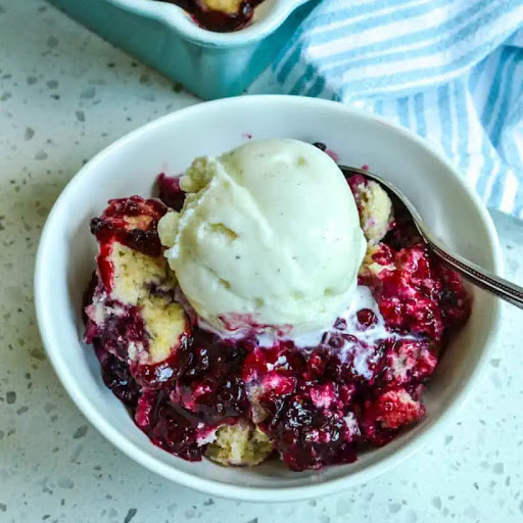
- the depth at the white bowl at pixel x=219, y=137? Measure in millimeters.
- Roughly 417 millimeters
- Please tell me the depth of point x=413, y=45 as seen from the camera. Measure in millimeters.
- Roughly 454 millimeters
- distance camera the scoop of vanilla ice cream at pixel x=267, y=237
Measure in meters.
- Roughly 0.36 meters
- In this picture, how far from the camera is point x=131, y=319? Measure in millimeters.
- Roughly 379 millimeters
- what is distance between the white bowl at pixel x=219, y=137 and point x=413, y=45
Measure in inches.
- Roughly 4 inches
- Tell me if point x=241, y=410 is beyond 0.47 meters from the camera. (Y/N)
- N
